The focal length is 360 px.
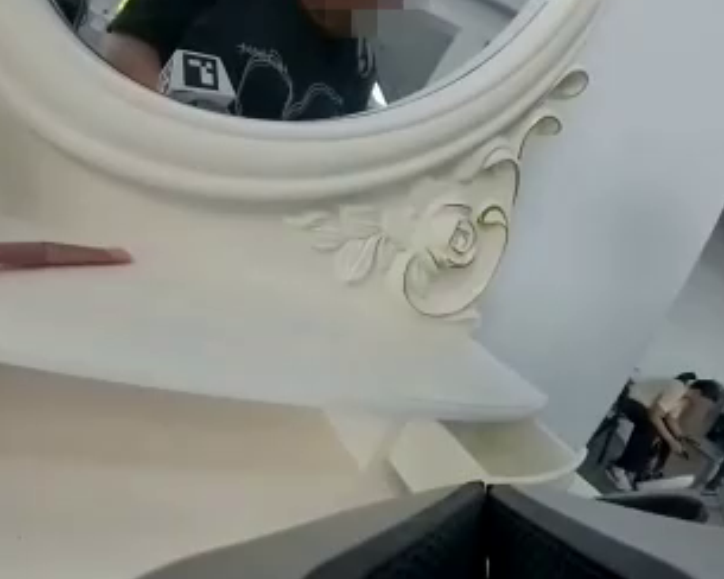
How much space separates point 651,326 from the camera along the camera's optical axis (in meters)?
0.54

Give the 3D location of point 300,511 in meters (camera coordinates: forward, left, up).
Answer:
(0.211, 0.046, -0.138)

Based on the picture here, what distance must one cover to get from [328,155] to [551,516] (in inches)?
9.28

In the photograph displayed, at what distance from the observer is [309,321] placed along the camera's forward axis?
0.928ft

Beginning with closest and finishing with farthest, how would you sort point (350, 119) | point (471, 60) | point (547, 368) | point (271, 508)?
point (271, 508) < point (350, 119) < point (471, 60) < point (547, 368)

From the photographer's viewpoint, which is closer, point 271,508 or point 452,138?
point 271,508

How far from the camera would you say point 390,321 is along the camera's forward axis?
33.5 cm

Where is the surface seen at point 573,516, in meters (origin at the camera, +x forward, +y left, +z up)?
(0.064, -0.046, -0.054)

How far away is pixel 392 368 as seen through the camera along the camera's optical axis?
0.834 ft

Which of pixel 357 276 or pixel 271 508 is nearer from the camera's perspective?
pixel 271 508

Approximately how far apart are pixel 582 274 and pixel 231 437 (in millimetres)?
562

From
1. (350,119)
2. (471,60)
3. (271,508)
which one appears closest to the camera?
(271,508)

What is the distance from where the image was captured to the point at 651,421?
1932 mm

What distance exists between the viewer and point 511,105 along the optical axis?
27.9 cm

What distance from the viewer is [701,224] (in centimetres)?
48.5

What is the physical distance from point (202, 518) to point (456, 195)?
0.31m

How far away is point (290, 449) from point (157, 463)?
91mm

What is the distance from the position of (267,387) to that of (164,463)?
0.321 feet

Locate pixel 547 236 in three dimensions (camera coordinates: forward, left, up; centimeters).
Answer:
(52.6, -29.6, 9.3)

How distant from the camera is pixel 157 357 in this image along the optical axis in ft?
0.52

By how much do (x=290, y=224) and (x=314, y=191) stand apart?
0.104 ft

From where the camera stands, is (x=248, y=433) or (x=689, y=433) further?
(x=689, y=433)

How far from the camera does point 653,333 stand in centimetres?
54.0
